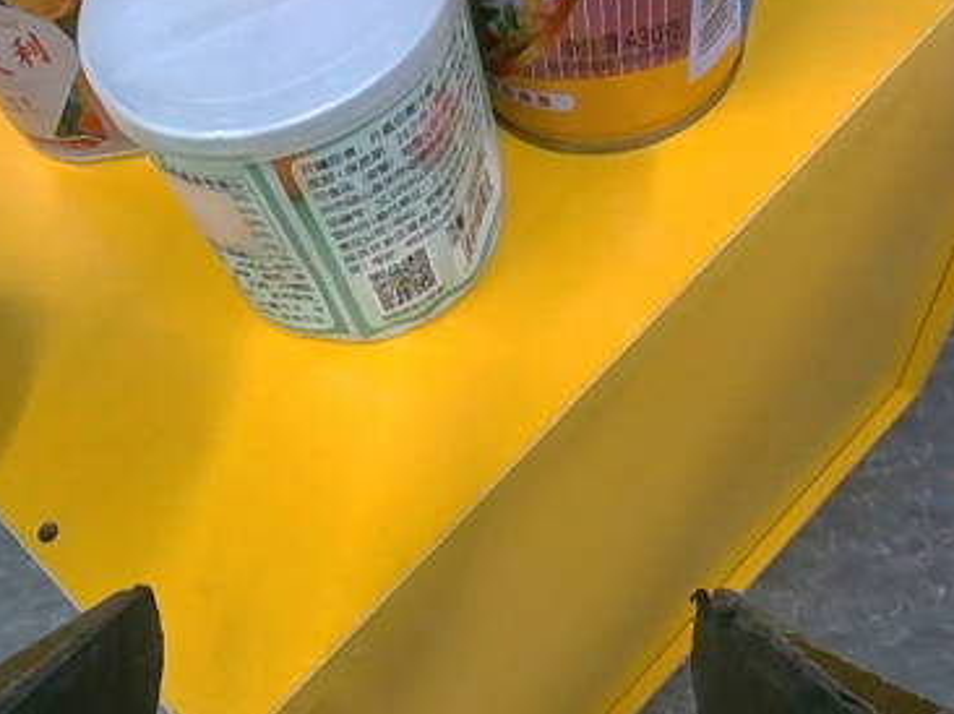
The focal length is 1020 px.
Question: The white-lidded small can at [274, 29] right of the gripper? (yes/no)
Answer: no

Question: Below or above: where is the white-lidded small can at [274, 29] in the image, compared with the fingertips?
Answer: Above.

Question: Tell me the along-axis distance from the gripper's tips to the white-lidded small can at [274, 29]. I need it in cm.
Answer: Roughly 8.3 centimeters.

